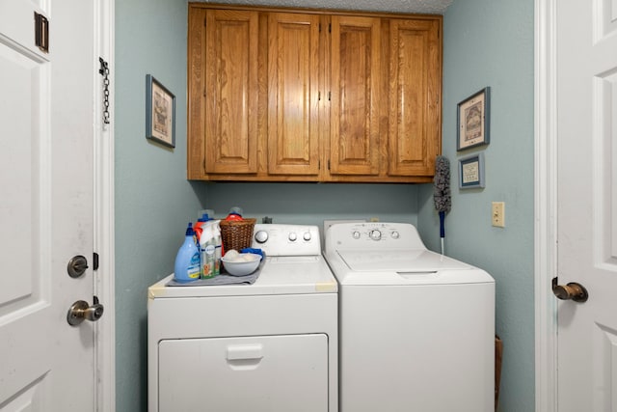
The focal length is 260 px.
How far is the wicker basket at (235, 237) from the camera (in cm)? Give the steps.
Endpoints: (219, 224), (255, 224)
Real span: about 18.0 cm
Apparent span = 255 - 219 = 36 px
Depth = focal length * real span / apparent span = 260 * 18.0 / 36 = 130.0 cm
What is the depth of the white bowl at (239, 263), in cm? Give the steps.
Endpoints: (222, 261), (260, 261)
Real span: about 16.2 cm
Apparent span = 260 - 222 = 38 px
Depth = focal length * real span / apparent span = 260 * 16.2 / 38 = 110.8 cm
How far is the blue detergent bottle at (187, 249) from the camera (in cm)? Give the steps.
Endpoints: (189, 222), (189, 281)
Real span: about 23.6 cm
Apparent span = 281 - 222 = 59 px
Depth = focal length * real span / apparent span = 260 * 23.6 / 59 = 104.0 cm
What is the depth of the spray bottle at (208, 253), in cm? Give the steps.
Endpoints: (206, 222), (208, 278)
Real span: about 23.4 cm
Apparent span = sqrt((208 - 206)^2 + (278 - 222)^2) = 56 px
Depth = focal length * real span / apparent span = 260 * 23.4 / 56 = 108.6 cm
